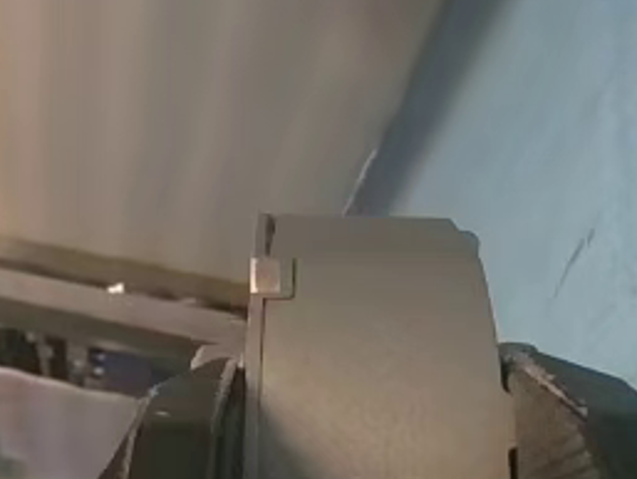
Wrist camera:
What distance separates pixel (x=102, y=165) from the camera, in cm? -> 92.2 centimetres.
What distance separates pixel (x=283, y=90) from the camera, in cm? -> 84.5 centimetres.
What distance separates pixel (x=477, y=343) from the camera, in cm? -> 9.5 centimetres.
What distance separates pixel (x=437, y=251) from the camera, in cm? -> 10.7 centimetres.
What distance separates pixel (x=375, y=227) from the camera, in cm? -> 11.1 centimetres.
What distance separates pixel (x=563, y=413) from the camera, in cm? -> 7.9 centimetres.
